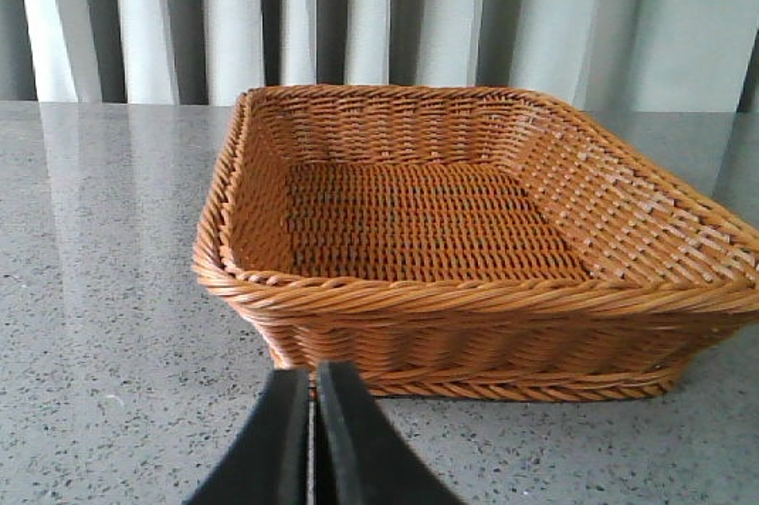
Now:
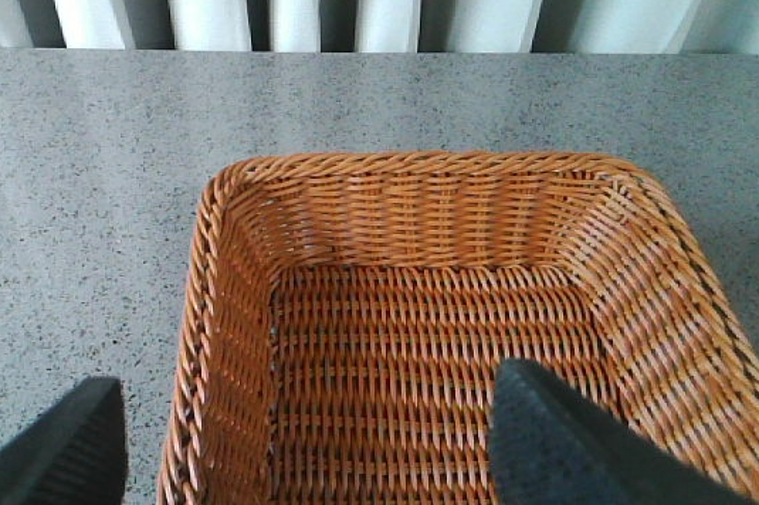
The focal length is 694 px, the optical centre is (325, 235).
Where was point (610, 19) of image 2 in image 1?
[527, 85]
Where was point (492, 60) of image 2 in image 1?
hidden
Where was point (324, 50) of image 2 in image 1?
hidden
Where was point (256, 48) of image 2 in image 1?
hidden
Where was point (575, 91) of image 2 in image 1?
hidden
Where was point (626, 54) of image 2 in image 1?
hidden
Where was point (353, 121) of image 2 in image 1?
hidden
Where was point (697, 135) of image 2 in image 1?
hidden
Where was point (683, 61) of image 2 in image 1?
[586, 114]
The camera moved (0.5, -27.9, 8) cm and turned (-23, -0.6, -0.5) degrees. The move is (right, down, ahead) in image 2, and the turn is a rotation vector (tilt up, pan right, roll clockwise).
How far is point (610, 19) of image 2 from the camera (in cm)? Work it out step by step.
Match in image 1: (527, 85)
Lens distortion: small
Corrected for the turn = (527, 85) rotated by (23, 0.6, 0.5) degrees = (578, -253)
Disparity in y = -253 - 19 = -272 px
Pixels from centre = -253 - 235 = -488 px
Depth = (focal length * move down - pixels from centre * move ahead) / disparity = (694 * (-27.9) - (-488) * 8) / (-272) = (-19362.6 - (-3904)) / (-272) = -15458.6 / (-272) = 56.8 cm
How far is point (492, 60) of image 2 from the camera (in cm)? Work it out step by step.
Match in image 1: hidden, so can't triangulate
Depth by eye: about 56.9 cm
